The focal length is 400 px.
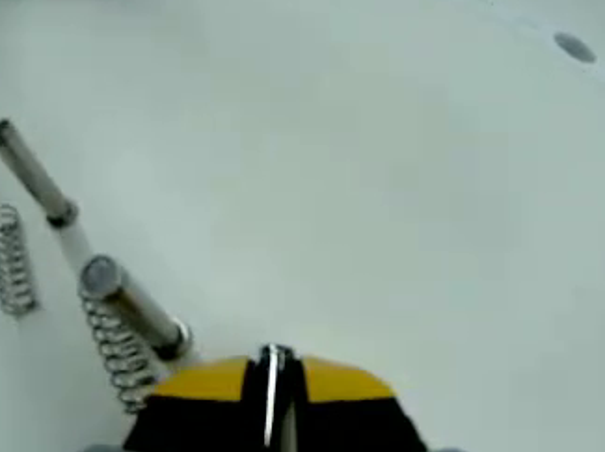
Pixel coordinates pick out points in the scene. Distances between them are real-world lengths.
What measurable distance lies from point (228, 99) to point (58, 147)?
0.097 metres

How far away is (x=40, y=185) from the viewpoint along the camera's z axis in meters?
0.132

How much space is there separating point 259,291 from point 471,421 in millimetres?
91

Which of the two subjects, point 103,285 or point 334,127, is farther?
point 334,127

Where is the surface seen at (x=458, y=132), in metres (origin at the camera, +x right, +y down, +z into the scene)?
(0.080, -0.045, 0.184)

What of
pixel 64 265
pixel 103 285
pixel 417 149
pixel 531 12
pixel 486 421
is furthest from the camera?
pixel 531 12

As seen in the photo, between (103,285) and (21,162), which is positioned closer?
(103,285)

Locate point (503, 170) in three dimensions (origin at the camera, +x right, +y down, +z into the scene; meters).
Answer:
(0.098, -0.024, 0.172)

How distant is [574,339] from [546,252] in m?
0.041

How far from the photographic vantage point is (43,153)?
0.577ft

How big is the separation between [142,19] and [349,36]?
154 millimetres

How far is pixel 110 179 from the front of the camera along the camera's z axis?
167mm

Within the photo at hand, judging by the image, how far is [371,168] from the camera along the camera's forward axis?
171mm

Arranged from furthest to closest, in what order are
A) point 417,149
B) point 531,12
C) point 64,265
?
1. point 531,12
2. point 417,149
3. point 64,265

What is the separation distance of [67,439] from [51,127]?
16.8 cm

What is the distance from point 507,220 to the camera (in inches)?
6.20

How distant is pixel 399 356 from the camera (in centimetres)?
12.9

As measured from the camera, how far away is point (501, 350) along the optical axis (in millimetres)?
129

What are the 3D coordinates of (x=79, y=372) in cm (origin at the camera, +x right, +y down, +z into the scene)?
(-8.1, 5.7, 12.1)

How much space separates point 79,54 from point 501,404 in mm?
312

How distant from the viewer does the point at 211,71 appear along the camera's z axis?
0.207 metres

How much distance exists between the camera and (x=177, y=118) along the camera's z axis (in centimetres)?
18.8

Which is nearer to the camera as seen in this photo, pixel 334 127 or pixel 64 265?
pixel 64 265
